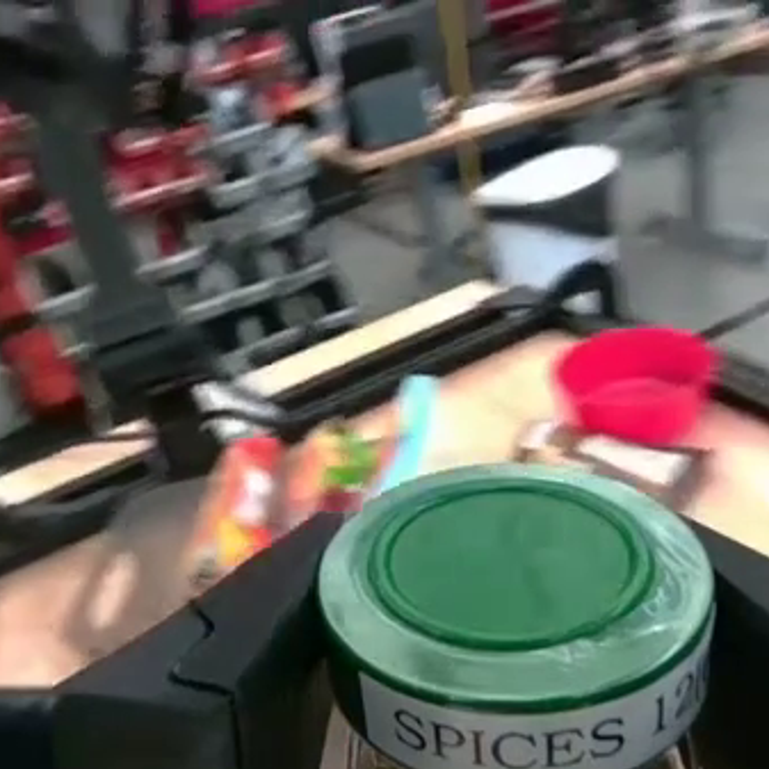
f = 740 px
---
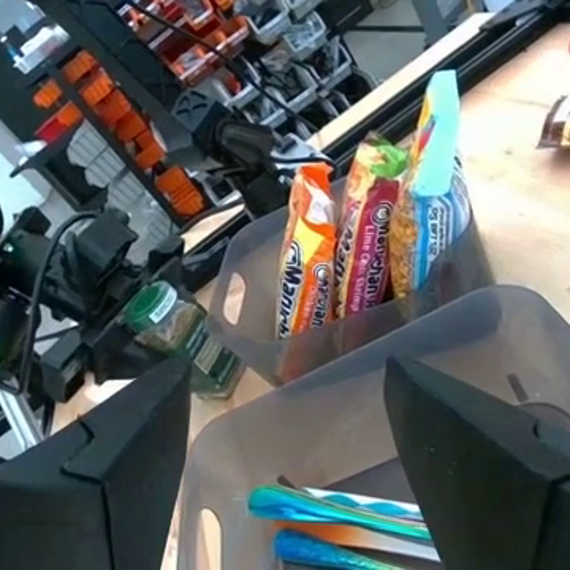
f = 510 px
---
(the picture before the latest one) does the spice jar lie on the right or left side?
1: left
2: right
2
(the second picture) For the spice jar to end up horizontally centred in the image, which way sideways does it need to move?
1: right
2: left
1
